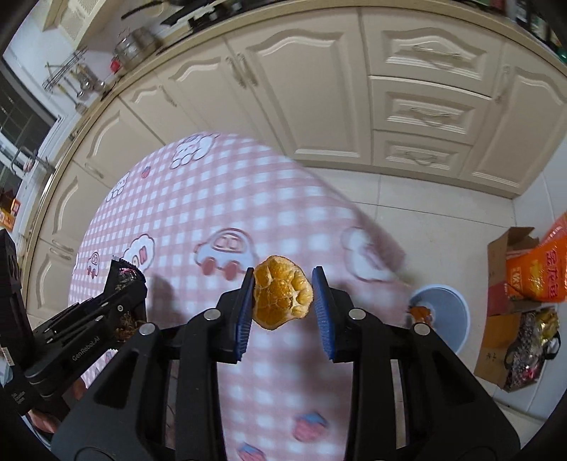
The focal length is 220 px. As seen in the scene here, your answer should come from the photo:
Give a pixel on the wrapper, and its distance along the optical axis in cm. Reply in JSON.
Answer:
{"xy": [122, 275], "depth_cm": 16.1}

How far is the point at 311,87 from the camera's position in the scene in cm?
61.8

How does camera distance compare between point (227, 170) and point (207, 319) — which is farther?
point (227, 170)

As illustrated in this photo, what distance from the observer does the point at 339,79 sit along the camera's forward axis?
55.3 cm

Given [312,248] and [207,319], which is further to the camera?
[312,248]

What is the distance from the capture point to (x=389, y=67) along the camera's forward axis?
1.467ft

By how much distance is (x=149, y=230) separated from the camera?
0.239 meters

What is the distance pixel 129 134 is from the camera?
0.946 meters

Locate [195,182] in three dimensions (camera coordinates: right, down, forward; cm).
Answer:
(-10.7, -4.3, 24.2)

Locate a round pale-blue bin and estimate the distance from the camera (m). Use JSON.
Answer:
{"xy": [447, 319], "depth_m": 0.517}

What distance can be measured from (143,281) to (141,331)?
130 millimetres

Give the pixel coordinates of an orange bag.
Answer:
(539, 270)

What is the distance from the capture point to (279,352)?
0.451ft

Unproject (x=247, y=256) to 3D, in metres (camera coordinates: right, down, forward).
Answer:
(-0.031, 0.032, 0.179)

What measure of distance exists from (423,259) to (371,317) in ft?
2.806

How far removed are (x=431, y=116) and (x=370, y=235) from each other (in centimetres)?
64.4

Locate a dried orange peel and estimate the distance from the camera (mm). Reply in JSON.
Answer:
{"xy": [280, 287], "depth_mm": 115}

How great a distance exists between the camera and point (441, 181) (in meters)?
0.793

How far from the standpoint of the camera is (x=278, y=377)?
0.423 feet

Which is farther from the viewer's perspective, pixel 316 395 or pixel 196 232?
pixel 196 232

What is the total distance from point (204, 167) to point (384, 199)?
2.759 feet
